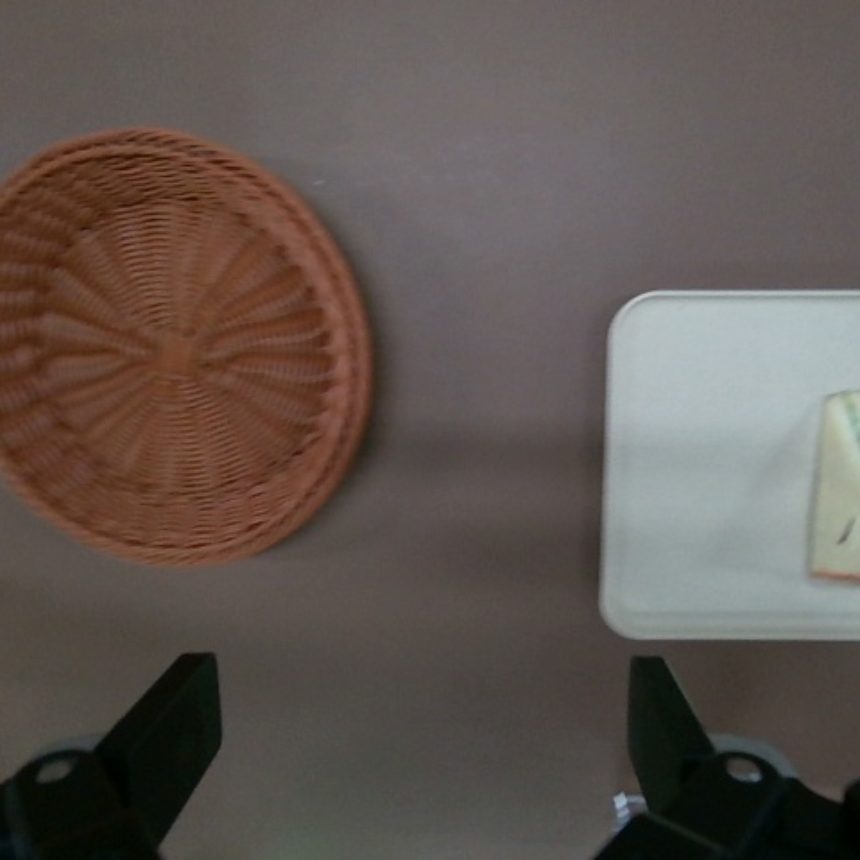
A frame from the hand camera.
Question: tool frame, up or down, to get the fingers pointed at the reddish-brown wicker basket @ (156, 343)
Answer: up

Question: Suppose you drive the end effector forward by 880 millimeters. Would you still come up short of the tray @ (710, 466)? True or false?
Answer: false

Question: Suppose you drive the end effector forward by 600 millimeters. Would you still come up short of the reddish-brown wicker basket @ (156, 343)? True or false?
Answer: false

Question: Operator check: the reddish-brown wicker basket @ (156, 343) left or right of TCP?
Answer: left

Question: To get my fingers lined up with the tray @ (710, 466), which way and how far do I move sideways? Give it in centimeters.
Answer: right: 18.6 centimeters

